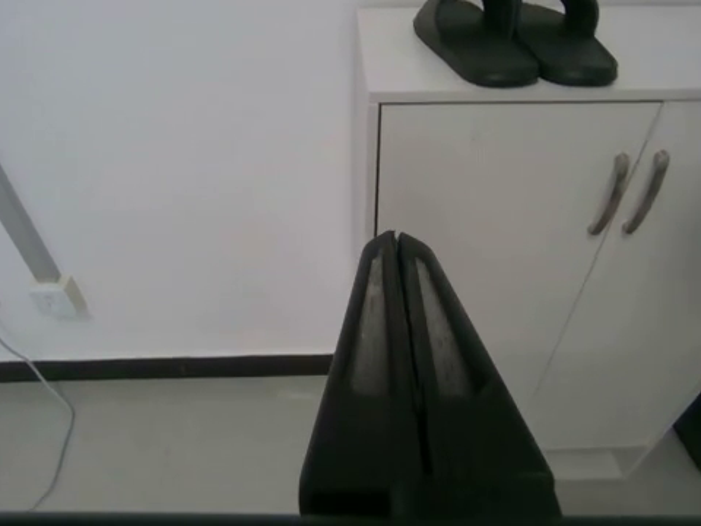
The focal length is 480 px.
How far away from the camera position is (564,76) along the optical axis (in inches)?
16.70

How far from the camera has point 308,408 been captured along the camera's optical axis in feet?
3.438

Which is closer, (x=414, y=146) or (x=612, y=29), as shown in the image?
(x=414, y=146)

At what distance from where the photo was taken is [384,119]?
0.425 m

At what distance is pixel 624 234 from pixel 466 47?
274 mm

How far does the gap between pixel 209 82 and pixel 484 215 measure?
454mm

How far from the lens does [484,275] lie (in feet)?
1.828

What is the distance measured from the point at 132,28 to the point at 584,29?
570 millimetres

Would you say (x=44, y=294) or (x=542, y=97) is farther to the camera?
(x=44, y=294)

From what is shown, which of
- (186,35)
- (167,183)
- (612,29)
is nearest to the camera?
(612,29)

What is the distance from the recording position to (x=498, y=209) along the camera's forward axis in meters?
0.498

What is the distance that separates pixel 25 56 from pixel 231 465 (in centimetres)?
80.0

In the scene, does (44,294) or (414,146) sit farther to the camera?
(44,294)

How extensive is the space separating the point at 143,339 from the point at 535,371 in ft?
2.621

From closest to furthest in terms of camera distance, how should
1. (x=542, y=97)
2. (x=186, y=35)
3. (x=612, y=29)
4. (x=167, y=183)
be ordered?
(x=542, y=97)
(x=612, y=29)
(x=186, y=35)
(x=167, y=183)

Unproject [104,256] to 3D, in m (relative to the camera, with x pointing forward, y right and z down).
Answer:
(0.893, -0.458, -0.012)

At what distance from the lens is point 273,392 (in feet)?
3.613

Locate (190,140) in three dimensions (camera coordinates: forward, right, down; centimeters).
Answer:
(75.8, -25.2, -19.2)

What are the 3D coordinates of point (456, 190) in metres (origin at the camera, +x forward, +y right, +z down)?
(0.479, 0.106, -0.072)

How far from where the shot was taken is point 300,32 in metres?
0.667

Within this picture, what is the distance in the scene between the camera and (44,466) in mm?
974

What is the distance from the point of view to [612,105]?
435 millimetres

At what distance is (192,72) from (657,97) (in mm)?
586
